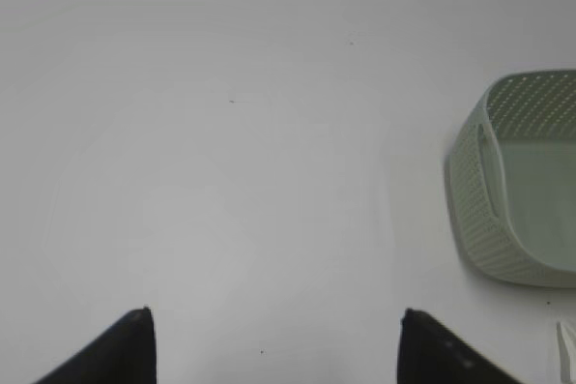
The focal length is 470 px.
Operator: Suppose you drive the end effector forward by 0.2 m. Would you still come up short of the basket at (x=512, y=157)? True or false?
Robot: True.
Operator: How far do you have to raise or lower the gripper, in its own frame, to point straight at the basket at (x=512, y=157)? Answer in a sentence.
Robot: The up/down move of the end effector in its own frame that lines it up with the basket at (x=512, y=157) is 0.036 m down.
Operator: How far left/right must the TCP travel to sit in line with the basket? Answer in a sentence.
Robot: The horizontal offset in the image from the tool tip to the basket is 0.225 m right.
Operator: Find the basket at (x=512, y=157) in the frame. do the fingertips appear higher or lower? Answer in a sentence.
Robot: The fingertips are lower in the frame.
